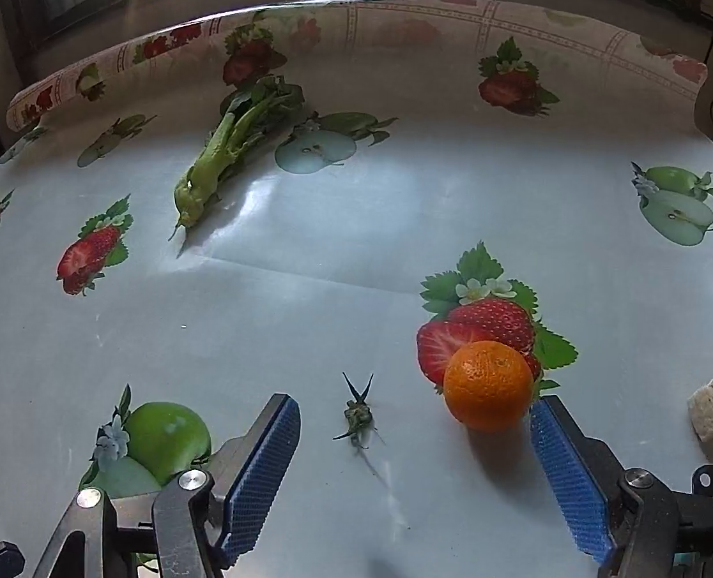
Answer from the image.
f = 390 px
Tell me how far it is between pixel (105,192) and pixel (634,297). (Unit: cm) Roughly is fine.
Around 39 centimetres, point to point.

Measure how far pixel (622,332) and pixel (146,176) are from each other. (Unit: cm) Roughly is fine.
Approximately 35 centimetres.

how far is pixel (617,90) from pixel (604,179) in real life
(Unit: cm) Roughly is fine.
About 15 centimetres, straight-line.

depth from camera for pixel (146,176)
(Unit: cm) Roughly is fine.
Roughly 29 centimetres from the viewpoint.

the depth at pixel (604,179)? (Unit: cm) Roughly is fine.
It's about 23 centimetres away.

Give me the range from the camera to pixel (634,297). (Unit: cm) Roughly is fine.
It's roughly 17 centimetres from the lens.

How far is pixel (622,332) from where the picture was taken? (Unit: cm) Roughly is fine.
Estimated at 16 centimetres.

